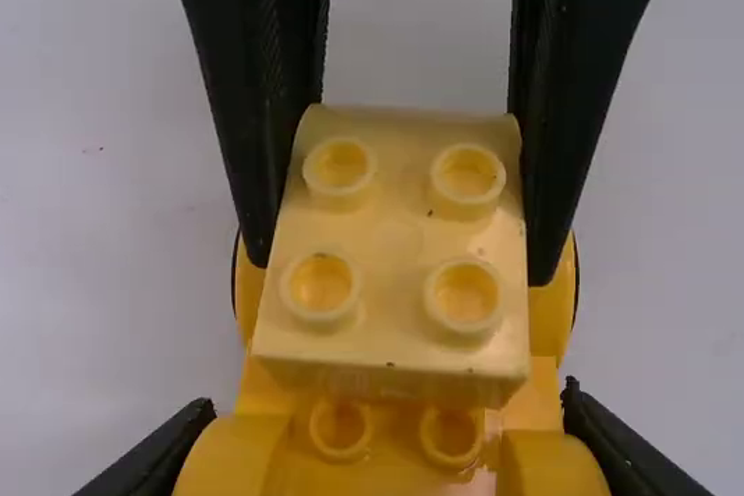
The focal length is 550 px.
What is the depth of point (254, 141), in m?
0.072
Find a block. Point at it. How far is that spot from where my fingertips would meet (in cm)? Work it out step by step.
Where the fingertips would meet: at (389, 425), depth ~ 9.5 cm
Block: at (394, 296), depth ~ 7.0 cm
Forward = object depth - fingertip depth = 7.0 - 9.5 = -2.5 cm
Right of the fingertips ~ 0.1 cm
Down from the fingertips ~ -2.6 cm
Distance = sqrt(forward**2 + right**2 + down**2) = sqrt((-2.5)**2 + 0.1**2 + (-2.6)**2) = 3.6 cm
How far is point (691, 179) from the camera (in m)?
0.137
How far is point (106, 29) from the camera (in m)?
0.169
